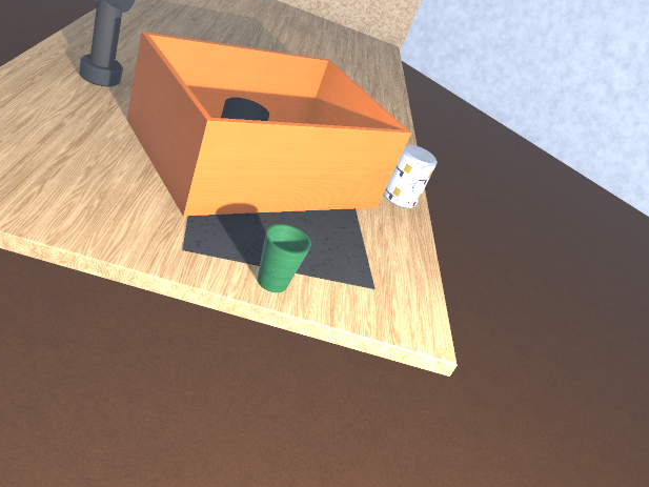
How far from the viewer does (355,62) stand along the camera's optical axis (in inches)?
74.51

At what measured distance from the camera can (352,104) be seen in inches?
47.03

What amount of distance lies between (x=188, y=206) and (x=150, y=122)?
19.3 cm

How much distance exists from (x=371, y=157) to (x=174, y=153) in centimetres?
34.4

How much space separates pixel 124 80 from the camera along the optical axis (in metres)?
1.245

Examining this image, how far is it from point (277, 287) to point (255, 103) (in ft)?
1.393

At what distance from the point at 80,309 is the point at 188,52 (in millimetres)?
828

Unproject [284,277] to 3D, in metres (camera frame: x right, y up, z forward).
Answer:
(-0.056, -0.048, 0.846)

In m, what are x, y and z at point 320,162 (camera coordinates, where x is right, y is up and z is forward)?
(-0.007, 0.137, 1.012)

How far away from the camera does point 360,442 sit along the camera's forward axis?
1544mm

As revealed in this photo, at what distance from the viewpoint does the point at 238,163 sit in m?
0.924

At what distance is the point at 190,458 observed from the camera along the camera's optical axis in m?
1.355

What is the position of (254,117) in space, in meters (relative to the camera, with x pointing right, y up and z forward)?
(-0.134, 0.240, 1.137)

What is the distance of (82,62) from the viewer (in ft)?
3.848

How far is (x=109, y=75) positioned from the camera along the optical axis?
118.1 cm

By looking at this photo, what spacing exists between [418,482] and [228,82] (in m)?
1.065

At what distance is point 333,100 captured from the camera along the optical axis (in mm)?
1244

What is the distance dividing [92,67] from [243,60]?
294 millimetres
